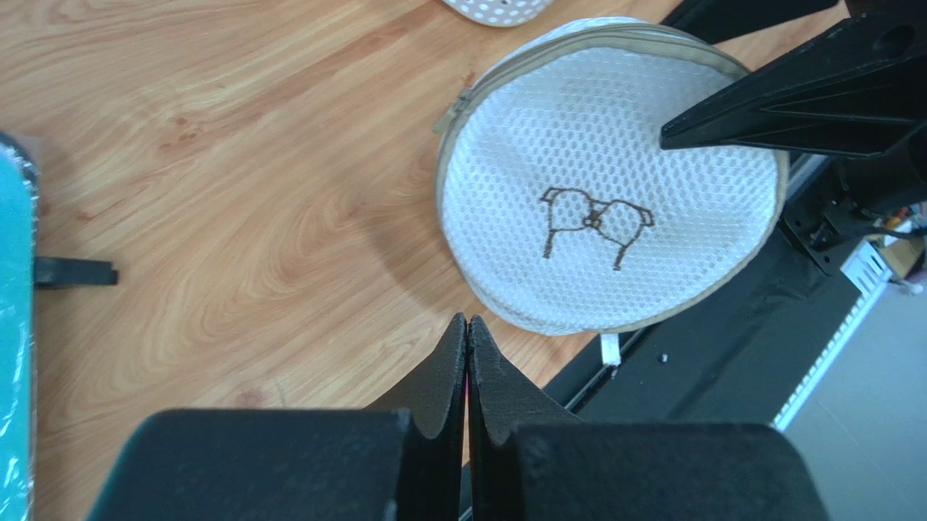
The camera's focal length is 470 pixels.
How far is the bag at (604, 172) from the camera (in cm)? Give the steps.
Real size ≈ 15.2 cm
Endpoints: (541, 37), (671, 315)
Apparent size = sqrt((671 - 541)^2 + (315 - 37)^2) = 307 px
Depth = focal length * real size / apparent size = 470 * 15.2 / 307 = 23.3 cm
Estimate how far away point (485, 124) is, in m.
0.22
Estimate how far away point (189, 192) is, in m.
0.28
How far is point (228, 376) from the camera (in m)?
0.27
